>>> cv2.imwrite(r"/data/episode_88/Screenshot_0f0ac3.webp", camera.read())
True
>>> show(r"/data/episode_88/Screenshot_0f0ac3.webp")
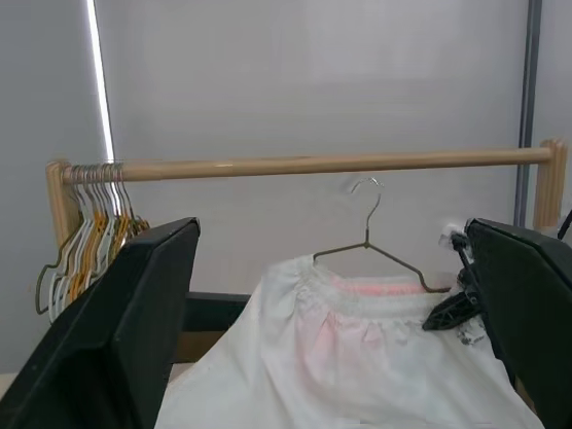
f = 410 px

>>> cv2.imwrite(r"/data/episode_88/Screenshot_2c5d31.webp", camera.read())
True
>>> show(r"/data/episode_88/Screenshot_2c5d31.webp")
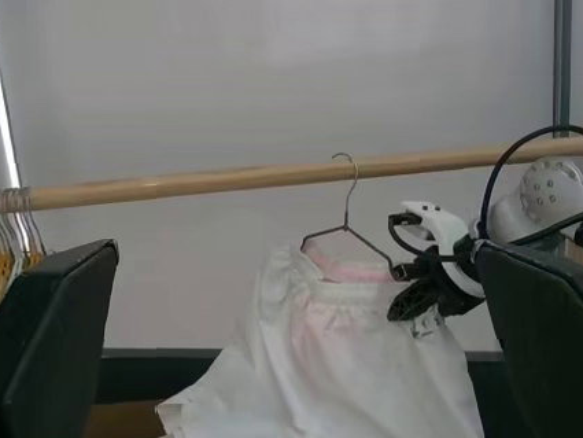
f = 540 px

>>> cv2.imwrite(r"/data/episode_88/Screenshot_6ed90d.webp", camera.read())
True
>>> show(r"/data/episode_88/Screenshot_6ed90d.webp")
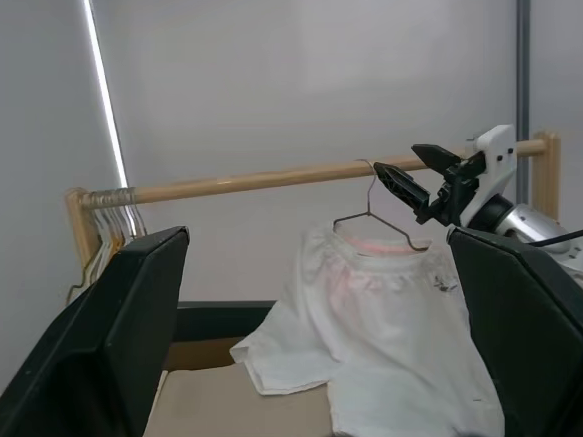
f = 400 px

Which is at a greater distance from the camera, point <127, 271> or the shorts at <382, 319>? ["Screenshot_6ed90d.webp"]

The shorts at <382, 319>

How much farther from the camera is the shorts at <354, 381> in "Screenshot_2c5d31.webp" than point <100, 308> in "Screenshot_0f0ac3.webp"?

57 cm

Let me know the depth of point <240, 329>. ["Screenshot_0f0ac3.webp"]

50 cm

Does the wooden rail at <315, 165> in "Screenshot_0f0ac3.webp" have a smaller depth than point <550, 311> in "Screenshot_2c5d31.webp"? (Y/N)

N

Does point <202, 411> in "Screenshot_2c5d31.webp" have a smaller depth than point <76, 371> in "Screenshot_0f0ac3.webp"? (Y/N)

N

